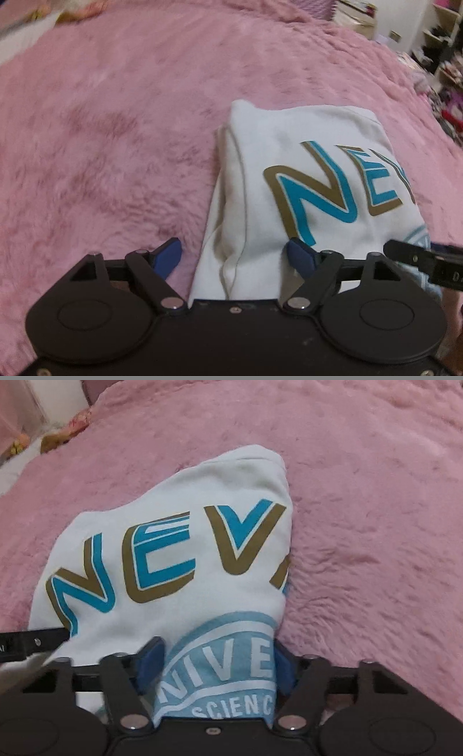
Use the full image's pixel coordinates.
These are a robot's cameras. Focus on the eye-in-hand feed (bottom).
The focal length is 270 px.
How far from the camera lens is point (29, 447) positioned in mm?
1195

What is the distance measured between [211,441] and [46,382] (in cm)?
195.8

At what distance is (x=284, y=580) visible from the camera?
0.146 m

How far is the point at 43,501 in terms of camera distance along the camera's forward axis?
0.458 metres

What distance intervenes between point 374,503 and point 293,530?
0.076m

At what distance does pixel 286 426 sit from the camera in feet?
1.157

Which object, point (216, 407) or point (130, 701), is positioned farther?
point (216, 407)

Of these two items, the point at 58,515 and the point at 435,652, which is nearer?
the point at 435,652

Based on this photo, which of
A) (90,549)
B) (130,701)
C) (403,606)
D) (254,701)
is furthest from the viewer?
(90,549)

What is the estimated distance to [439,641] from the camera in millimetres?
104

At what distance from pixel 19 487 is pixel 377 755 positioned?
3.622 ft

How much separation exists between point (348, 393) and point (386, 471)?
39.0 centimetres

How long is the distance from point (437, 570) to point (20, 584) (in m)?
0.410

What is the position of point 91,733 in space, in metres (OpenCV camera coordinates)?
(-0.031, 0.037, 0.045)

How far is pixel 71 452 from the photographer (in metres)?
0.806

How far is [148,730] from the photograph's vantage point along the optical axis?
0.172 ft

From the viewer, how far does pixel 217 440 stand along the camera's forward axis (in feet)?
1.226

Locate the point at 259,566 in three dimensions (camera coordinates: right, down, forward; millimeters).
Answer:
(14, -1, 141)

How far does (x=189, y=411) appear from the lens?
23.79 inches

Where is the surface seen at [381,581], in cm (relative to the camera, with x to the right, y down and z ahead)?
(8.9, 0.7, 14.1)

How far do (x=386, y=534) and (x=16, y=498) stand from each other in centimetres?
92.1

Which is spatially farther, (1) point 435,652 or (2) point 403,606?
(2) point 403,606

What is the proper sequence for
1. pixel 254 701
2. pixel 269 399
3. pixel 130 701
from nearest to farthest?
pixel 130 701 < pixel 254 701 < pixel 269 399
